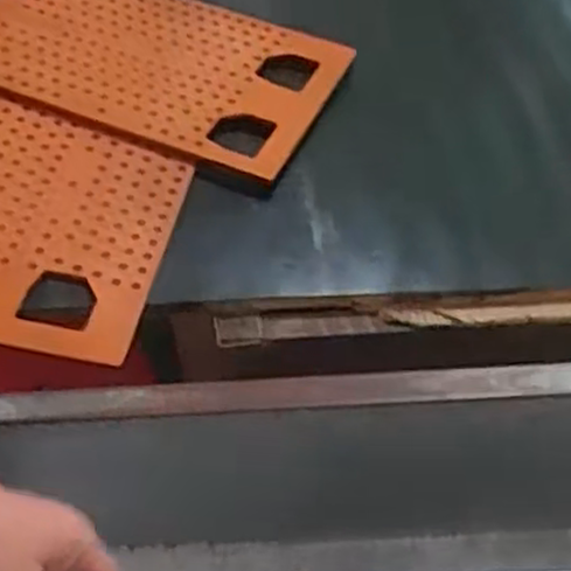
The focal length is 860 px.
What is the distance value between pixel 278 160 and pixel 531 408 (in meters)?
0.340

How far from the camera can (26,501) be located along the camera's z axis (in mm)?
439

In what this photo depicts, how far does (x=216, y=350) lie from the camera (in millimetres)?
749

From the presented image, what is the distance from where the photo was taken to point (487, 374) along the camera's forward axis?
0.632 meters

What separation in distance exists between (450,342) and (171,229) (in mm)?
269

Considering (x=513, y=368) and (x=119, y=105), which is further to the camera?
(x=119, y=105)

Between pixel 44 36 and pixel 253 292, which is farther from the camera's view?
pixel 44 36

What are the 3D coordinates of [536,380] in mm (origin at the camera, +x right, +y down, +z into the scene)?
(184, 69, 627)

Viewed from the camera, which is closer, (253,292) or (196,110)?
(253,292)

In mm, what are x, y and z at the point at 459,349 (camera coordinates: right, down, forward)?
(154, 57, 761)

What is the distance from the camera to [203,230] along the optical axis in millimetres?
785

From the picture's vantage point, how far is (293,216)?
31.66 inches

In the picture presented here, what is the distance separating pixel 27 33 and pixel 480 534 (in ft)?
2.223

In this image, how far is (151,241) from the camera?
763mm

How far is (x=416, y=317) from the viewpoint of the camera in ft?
2.503

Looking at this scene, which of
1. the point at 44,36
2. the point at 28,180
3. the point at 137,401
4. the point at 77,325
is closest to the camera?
the point at 137,401

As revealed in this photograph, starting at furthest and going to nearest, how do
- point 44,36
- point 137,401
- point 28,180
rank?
point 44,36 > point 28,180 > point 137,401

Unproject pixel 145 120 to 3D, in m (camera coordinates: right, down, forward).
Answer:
(-0.136, -0.158, 0.850)

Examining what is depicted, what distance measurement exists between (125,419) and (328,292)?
0.713 feet

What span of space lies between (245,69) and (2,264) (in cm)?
34.1

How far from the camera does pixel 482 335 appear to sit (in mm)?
764

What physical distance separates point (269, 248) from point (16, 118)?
0.285 metres

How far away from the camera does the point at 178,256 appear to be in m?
0.762
